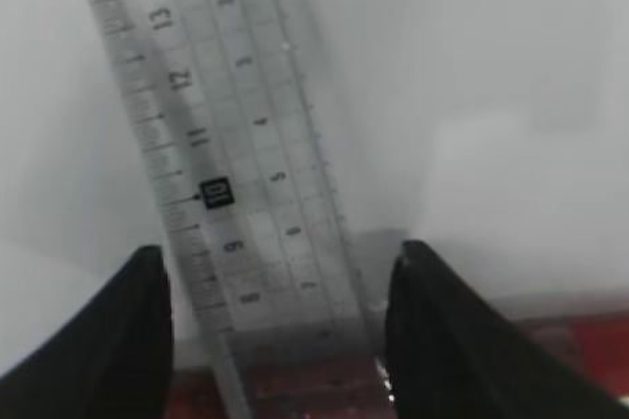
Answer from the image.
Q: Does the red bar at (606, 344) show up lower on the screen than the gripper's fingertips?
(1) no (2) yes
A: (2)
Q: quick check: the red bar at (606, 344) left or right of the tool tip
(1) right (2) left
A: (1)
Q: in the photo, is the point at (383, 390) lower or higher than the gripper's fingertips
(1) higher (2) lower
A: (2)
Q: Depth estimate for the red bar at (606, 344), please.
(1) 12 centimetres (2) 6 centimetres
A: (1)
